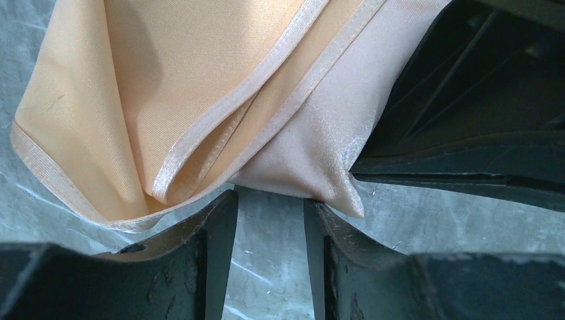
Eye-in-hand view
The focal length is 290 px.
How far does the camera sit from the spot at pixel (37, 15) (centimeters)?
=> Approx. 13.2 cm
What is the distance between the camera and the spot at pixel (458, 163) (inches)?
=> Approx. 3.4 in
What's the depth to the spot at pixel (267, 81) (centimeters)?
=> Approx. 13.2 cm
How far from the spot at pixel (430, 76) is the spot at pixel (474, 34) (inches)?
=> Approx. 0.7 in
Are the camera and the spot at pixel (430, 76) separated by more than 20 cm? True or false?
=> False
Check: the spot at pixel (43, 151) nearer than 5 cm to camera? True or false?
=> False
